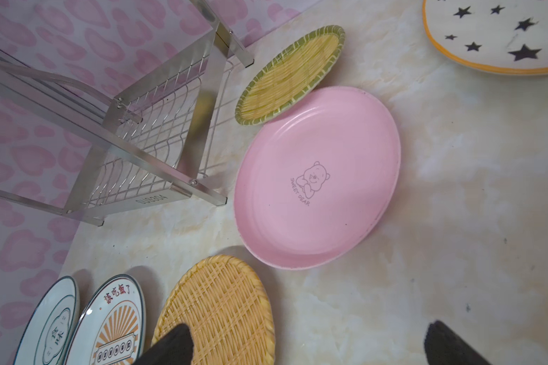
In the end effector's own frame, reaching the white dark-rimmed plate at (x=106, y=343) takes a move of 0.31 meters left, 0.25 meters down and 0.16 meters forward.
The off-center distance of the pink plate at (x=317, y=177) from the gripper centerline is 0.01 meters right.
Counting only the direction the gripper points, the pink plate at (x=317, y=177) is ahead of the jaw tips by 0.19 meters.
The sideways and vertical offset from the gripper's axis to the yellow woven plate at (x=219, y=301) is 0.10 meters left and 0.13 meters down.
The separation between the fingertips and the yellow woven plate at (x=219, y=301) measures 0.21 meters.
